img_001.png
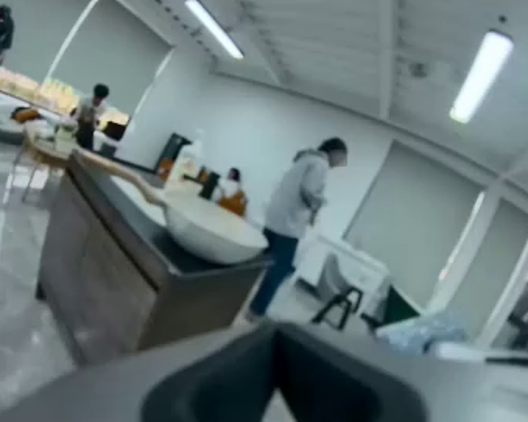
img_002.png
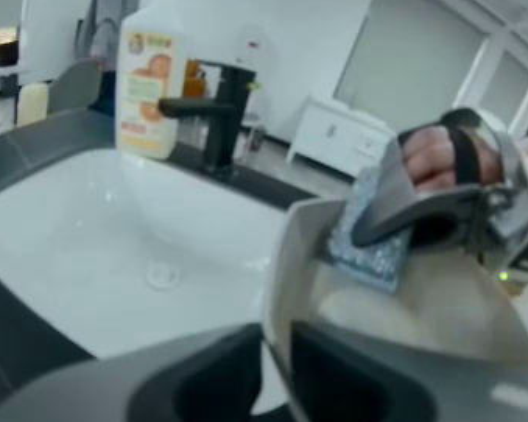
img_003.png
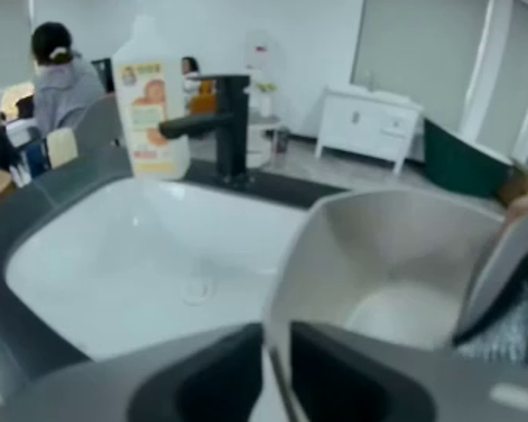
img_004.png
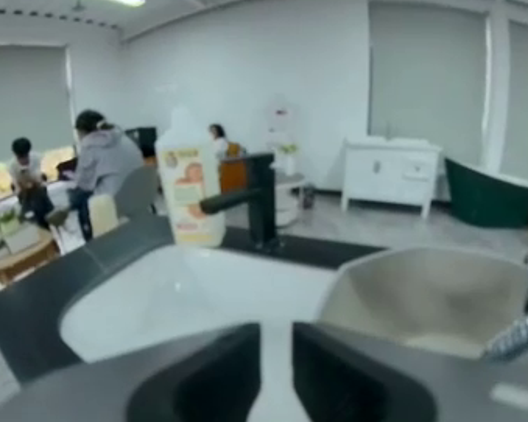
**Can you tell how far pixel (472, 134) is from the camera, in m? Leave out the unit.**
2.18

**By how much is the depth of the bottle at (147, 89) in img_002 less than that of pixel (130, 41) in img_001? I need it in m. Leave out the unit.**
2.75

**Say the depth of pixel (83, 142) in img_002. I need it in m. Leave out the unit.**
0.38

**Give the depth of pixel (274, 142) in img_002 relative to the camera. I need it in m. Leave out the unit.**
2.92

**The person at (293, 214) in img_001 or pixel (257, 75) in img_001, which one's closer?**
person at (293, 214) in img_001

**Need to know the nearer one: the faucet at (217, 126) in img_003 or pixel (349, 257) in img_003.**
pixel (349, 257) in img_003

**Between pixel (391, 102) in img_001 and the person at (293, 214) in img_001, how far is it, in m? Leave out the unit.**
2.48

